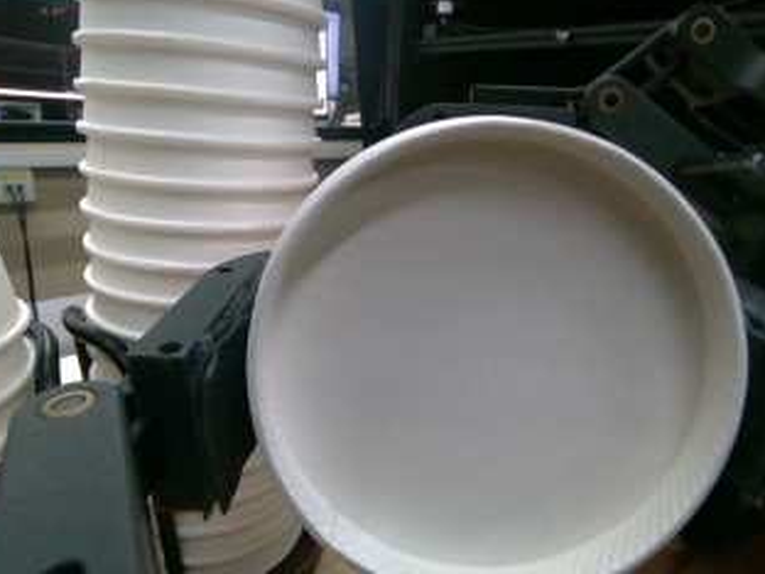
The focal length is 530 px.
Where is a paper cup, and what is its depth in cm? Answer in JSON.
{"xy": [496, 342], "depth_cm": 8.2}
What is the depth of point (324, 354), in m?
0.083
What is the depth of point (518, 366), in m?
0.082
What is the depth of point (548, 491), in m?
0.082
